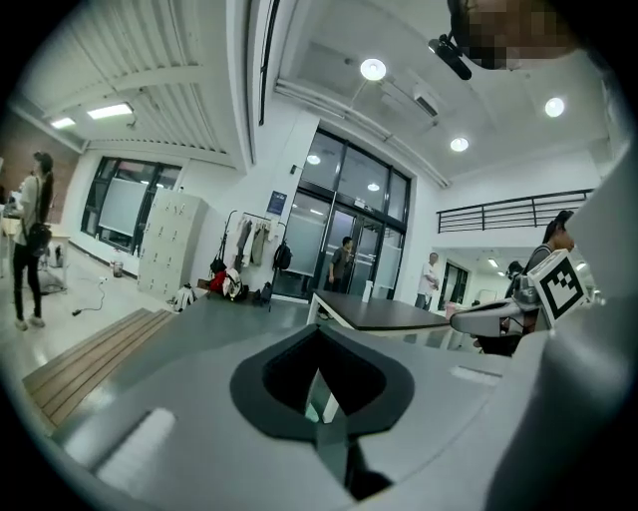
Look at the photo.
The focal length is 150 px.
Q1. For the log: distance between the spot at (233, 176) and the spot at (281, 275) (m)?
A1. approximately 2.33 meters

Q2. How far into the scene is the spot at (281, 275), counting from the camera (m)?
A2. approximately 3.31 meters

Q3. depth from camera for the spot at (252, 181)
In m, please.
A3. approximately 2.73 meters

